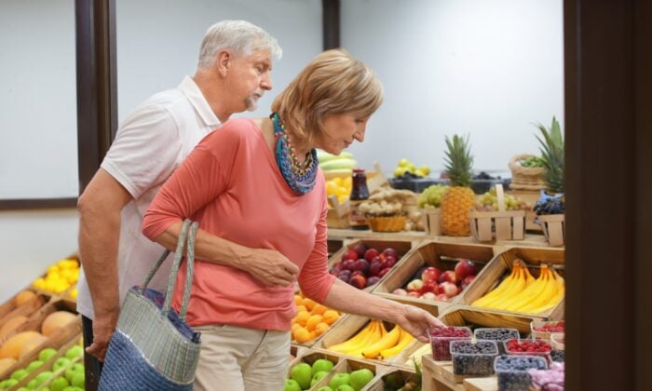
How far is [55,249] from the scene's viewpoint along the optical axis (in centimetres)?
565

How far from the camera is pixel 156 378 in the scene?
69.0 inches

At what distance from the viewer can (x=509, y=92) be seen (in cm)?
618

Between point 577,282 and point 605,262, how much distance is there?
47 millimetres

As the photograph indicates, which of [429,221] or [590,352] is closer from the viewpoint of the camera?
[590,352]

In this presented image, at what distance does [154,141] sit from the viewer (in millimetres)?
2172

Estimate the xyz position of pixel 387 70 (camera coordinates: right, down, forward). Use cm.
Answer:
(56, -114, 717)

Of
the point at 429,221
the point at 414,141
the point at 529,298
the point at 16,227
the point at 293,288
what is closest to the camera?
the point at 293,288

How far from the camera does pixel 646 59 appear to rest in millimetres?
1019

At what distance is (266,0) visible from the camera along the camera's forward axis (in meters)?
6.80

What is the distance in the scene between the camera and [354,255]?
4289mm

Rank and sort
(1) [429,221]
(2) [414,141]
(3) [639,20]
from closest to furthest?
(3) [639,20] < (1) [429,221] < (2) [414,141]

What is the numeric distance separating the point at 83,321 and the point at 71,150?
352 centimetres

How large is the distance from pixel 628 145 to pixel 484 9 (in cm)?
562

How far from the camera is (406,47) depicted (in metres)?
7.00

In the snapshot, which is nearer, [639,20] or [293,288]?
[639,20]

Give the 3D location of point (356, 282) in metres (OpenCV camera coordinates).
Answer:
(0.15, 0.45, 4.02)

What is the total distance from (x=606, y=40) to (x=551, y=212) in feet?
8.71

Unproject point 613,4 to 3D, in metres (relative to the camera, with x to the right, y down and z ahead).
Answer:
(0.37, -0.25, 1.02)

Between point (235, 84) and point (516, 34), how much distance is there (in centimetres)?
421

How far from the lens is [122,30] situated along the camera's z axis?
5.68m

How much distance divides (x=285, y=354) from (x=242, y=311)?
0.22 m

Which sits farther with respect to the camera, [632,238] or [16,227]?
[16,227]
